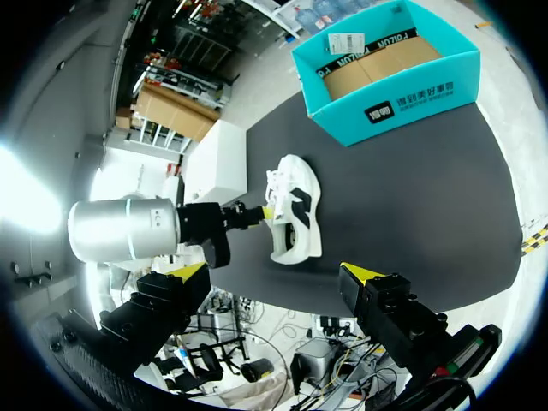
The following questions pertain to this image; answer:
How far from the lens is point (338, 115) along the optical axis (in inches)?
11.87

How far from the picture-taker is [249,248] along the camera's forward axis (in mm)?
634

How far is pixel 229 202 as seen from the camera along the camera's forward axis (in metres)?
0.781

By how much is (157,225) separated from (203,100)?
12.305 ft

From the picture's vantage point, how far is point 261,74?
2.427 m

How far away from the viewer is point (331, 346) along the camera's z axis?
85.2 cm

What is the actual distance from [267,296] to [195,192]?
0.537 m

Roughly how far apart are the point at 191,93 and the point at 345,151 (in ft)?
11.560

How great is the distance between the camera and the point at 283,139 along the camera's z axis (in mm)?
586

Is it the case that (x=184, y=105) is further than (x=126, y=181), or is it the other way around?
(x=126, y=181)

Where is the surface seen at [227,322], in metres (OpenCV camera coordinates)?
(-0.549, 1.374, 1.686)

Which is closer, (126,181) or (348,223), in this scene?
(348,223)

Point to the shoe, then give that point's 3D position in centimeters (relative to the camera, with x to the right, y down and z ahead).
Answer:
(295, 218), at (4.6, 3.8, 40.5)

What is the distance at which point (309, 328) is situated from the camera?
1.174m

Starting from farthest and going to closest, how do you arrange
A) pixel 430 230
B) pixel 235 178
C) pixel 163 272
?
pixel 163 272 → pixel 235 178 → pixel 430 230

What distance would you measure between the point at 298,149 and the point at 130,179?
5096mm

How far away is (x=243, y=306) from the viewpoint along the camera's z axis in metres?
1.767

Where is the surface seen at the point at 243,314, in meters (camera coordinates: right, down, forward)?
(-0.366, 1.295, 1.774)
